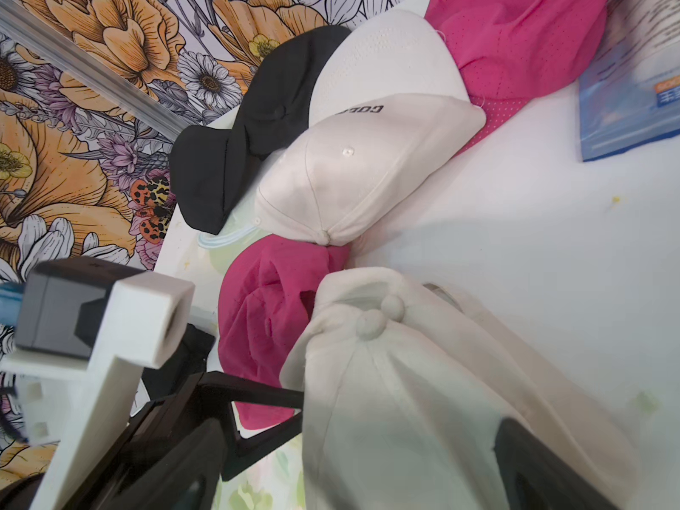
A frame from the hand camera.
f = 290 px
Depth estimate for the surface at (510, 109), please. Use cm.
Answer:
about 22.8 centimeters
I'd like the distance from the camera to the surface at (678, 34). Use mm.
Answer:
about 152 millimeters
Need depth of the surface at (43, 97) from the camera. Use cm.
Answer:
about 55.7 centimeters
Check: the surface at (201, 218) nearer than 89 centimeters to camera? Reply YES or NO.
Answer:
YES
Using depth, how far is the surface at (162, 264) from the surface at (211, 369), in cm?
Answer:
about 30.5 centimeters
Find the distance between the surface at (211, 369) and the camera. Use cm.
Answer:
about 38.2 centimeters
